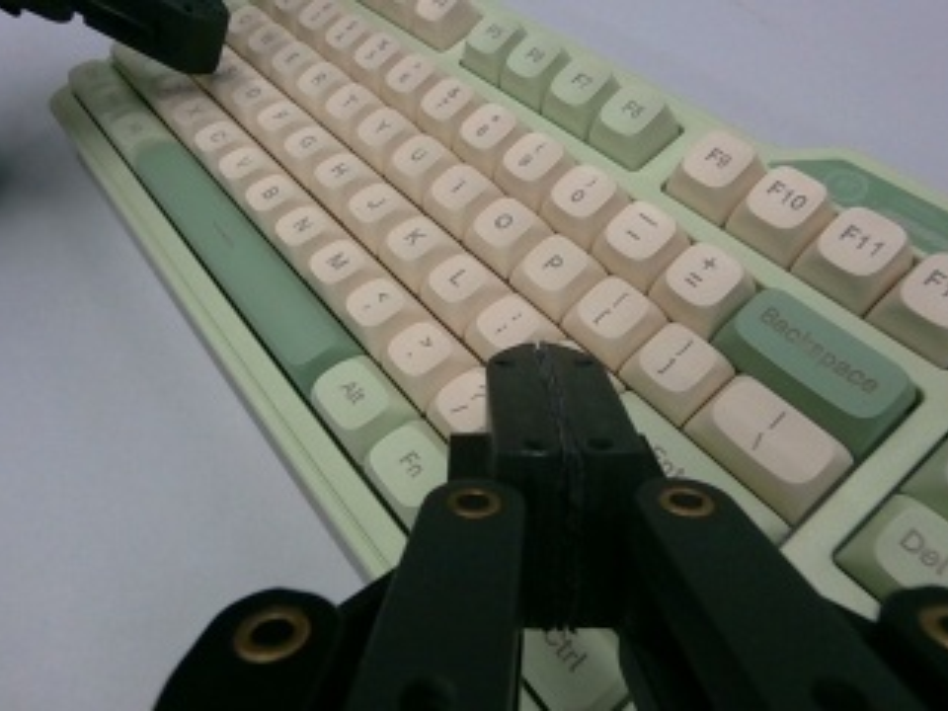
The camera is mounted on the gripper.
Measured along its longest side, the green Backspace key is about 3.6 cm.
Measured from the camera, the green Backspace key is 12.6 cm away.
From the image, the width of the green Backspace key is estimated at 1.7 cm.
